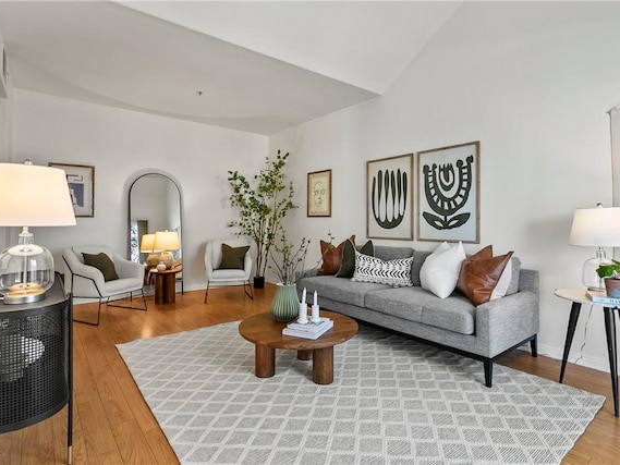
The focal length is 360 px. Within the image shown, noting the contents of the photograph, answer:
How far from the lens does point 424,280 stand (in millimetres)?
3127

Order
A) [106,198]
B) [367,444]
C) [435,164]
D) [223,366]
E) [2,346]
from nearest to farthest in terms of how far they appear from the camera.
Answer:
[2,346], [367,444], [223,366], [435,164], [106,198]

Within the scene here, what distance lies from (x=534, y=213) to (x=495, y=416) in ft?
5.91

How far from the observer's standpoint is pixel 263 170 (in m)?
6.32

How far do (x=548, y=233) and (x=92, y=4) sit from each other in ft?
13.1

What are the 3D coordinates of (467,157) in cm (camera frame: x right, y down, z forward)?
(156, -74, 350)

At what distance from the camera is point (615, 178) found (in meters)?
2.59

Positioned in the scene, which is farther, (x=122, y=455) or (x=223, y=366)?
(x=223, y=366)

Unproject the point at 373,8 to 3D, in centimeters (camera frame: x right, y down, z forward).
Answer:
(59, -210, 333)

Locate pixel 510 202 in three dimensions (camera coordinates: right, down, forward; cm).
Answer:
(181, -28, 320)

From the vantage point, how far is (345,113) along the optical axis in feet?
16.1

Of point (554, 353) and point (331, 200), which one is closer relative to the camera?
point (554, 353)

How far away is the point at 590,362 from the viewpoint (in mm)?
2751

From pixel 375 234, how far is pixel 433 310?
1.89m

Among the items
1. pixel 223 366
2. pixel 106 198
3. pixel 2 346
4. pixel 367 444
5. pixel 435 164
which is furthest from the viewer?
pixel 106 198

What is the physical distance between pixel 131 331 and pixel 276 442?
2.43 m

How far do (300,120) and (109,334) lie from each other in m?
3.81

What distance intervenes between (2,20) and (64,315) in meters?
2.67

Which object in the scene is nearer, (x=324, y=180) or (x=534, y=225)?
(x=534, y=225)

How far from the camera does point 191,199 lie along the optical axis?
560cm

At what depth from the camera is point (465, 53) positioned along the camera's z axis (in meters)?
3.52

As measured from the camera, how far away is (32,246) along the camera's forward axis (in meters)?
1.76

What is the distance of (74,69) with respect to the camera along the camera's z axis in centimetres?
370
